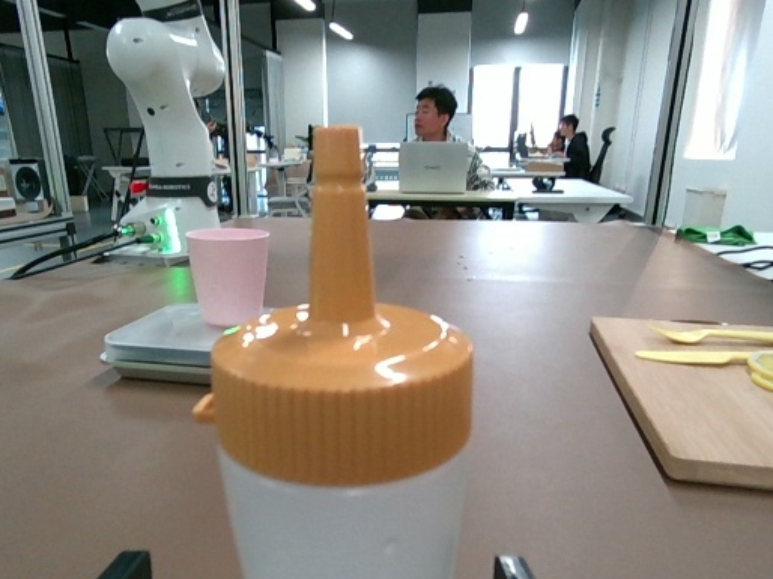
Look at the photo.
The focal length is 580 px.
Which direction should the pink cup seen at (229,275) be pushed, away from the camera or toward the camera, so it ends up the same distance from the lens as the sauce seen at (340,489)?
toward the camera

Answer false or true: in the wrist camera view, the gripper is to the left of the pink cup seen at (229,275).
false

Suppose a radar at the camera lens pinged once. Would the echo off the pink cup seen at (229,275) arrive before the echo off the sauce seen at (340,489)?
no

